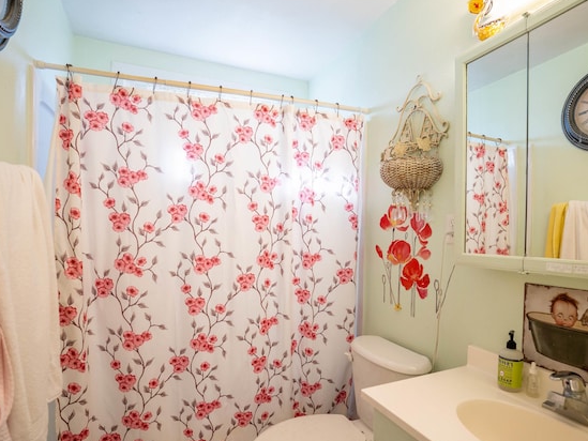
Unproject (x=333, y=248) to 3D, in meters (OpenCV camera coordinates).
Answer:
(0.23, 0.16, 1.75)

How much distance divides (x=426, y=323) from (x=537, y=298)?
1.69ft

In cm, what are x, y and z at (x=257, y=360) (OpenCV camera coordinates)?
(-19, 73, 161)

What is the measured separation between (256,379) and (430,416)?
3.30 ft

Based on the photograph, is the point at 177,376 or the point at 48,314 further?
the point at 177,376

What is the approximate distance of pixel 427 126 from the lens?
1.42m

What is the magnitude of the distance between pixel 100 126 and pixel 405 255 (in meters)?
1.56

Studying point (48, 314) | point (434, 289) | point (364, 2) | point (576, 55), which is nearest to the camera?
point (576, 55)

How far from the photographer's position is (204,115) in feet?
4.99

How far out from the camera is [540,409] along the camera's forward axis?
87 cm

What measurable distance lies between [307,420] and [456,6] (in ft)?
6.44

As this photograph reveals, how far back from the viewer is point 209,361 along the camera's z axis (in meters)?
1.53

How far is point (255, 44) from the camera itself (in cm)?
208

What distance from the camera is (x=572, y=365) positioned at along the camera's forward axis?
0.88m

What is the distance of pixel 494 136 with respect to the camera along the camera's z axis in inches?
41.0

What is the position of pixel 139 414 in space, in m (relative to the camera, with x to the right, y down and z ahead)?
(-0.71, 0.90, 1.44)

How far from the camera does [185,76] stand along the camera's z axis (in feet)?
7.50

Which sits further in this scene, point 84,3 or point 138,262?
point 84,3

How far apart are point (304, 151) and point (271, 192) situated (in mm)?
304

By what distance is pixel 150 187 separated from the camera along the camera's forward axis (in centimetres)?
145

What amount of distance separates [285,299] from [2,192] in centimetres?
119

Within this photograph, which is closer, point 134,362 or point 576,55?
point 576,55

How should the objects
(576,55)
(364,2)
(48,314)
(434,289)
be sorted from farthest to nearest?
(364,2) → (434,289) → (48,314) → (576,55)
